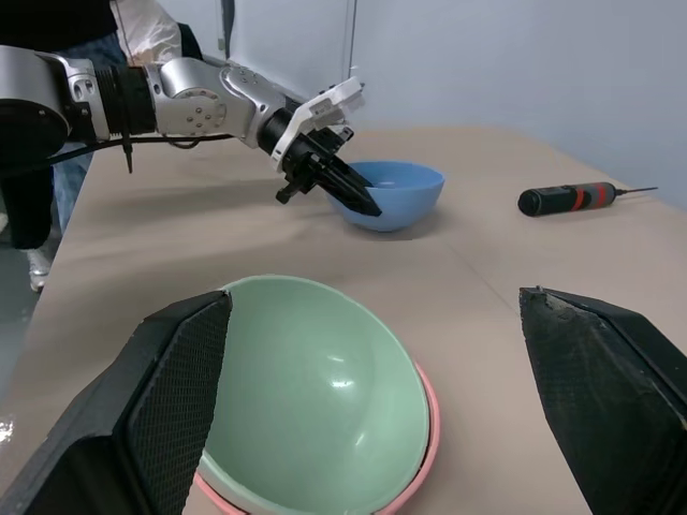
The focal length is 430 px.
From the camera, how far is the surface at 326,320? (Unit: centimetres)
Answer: 26.3 centimetres
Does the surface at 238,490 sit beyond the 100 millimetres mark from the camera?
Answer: yep
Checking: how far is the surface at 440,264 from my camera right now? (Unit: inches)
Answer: 16.9 inches
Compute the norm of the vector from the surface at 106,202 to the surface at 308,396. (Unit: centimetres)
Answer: 35.4 centimetres
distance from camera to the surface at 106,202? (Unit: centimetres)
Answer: 46.8 centimetres
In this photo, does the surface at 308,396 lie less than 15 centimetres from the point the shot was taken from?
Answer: nope
